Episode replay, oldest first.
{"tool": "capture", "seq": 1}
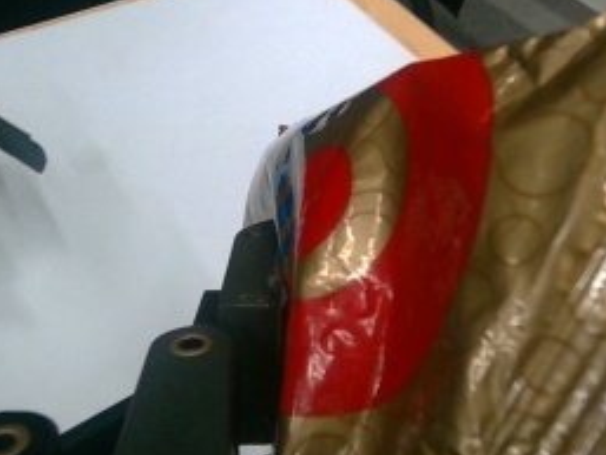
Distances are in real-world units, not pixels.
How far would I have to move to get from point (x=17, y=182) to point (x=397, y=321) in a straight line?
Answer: around 394 mm
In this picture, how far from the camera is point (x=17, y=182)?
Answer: around 385 mm
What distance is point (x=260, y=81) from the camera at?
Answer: around 460 mm
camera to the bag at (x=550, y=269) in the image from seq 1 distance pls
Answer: around 58 mm
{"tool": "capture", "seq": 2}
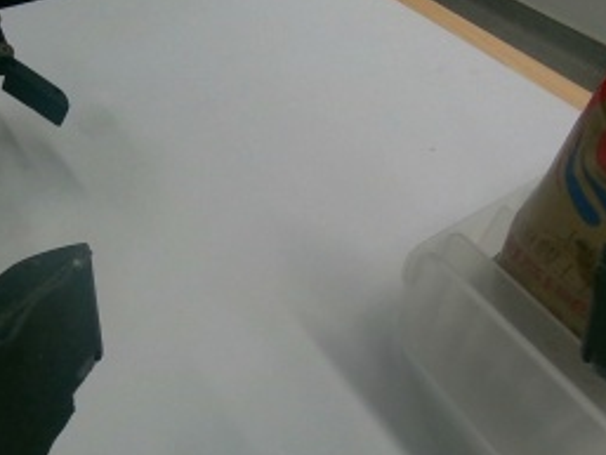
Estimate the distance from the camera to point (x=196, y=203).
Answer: around 328 mm
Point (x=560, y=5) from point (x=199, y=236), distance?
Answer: around 1650 mm
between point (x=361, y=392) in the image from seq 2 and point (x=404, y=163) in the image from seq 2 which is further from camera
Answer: point (x=404, y=163) in the image from seq 2
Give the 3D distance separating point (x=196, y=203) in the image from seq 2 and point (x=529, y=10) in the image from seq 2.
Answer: around 1668 mm
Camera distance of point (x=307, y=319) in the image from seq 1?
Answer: around 70 mm
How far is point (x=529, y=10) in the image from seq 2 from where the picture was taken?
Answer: around 1636 mm
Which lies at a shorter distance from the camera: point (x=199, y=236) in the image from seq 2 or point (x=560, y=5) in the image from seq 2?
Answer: point (x=199, y=236) in the image from seq 2
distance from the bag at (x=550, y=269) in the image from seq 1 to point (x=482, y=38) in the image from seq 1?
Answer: around 1683 mm
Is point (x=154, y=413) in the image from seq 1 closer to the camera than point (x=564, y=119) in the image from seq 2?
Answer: yes
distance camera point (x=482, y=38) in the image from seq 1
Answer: around 1555 mm
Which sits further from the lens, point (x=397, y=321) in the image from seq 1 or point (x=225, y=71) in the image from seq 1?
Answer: point (x=225, y=71) in the image from seq 1
